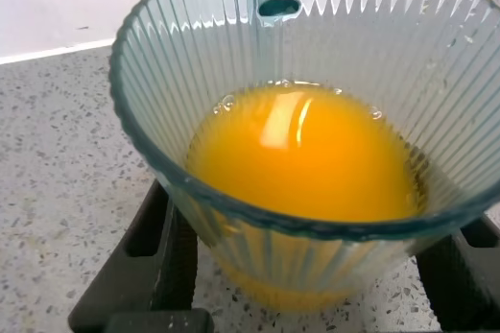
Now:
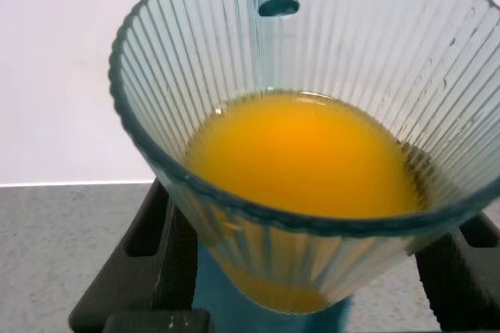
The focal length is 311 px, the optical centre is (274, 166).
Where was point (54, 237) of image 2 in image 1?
out of view
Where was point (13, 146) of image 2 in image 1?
out of view
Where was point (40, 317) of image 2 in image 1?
out of view
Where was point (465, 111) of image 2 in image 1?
moved
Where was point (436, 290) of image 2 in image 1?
on the gripper
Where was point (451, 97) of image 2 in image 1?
moved
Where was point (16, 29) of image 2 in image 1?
out of view
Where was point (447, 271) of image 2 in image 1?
on the gripper
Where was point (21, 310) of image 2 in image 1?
out of view
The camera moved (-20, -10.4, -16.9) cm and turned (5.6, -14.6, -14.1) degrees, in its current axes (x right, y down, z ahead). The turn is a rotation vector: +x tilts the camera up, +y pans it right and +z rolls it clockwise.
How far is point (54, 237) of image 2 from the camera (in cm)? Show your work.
Same point in image 1: out of view, so can't triangulate
Depth ≈ 41.7 cm
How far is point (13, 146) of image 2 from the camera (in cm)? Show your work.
Same point in image 1: out of view, so can't triangulate
Depth ≈ 42.5 cm
